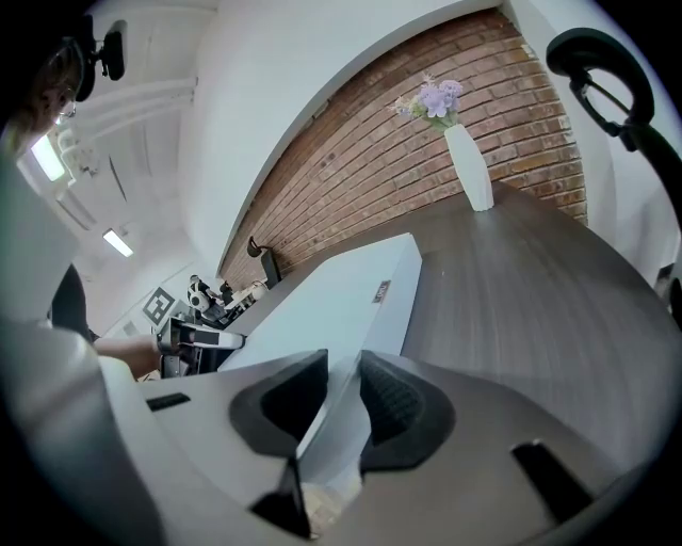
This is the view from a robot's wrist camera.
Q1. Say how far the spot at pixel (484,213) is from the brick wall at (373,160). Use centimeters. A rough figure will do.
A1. 57 cm.

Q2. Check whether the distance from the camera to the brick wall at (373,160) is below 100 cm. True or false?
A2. True.

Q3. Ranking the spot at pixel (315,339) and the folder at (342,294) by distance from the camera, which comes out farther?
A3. The folder at (342,294).

